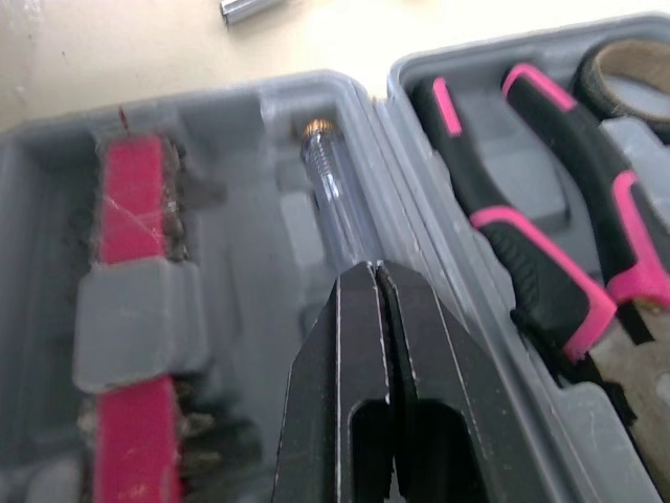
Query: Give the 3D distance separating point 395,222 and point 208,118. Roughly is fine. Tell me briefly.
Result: The distance separating point 395,222 and point 208,118 is roughly 0.07 meters.
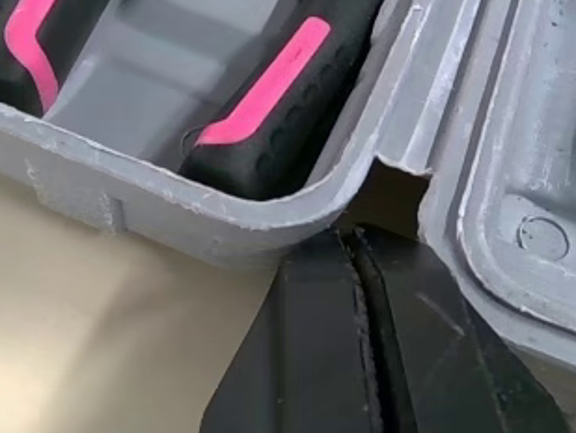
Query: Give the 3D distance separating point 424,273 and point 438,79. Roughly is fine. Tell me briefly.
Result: The distance separating point 424,273 and point 438,79 is roughly 0.03 meters.
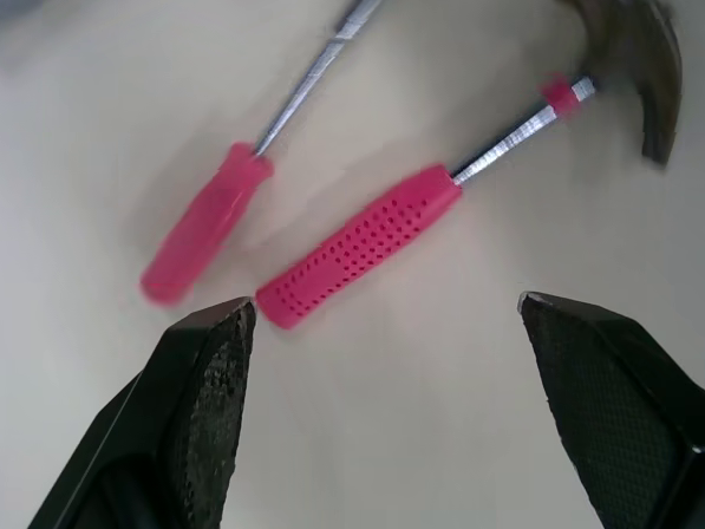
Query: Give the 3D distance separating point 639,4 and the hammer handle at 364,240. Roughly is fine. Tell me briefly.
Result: The distance separating point 639,4 and the hammer handle at 364,240 is roughly 0.11 meters.
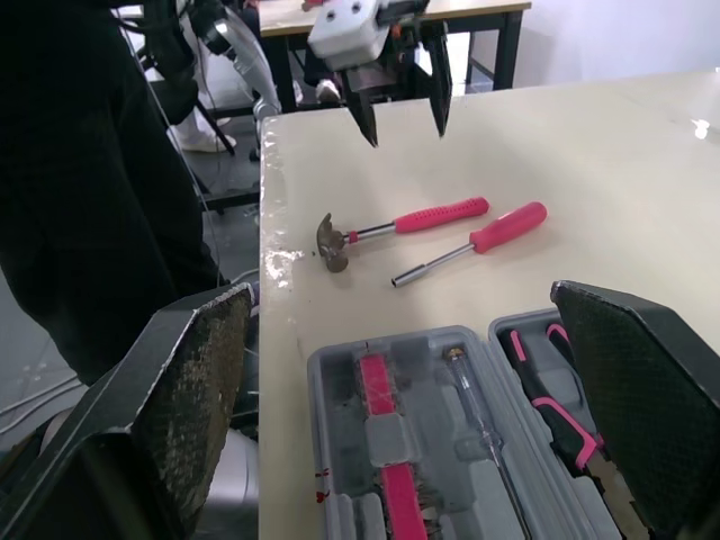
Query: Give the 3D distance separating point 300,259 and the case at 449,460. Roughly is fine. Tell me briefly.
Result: The distance separating point 300,259 and the case at 449,460 is roughly 0.23 meters.
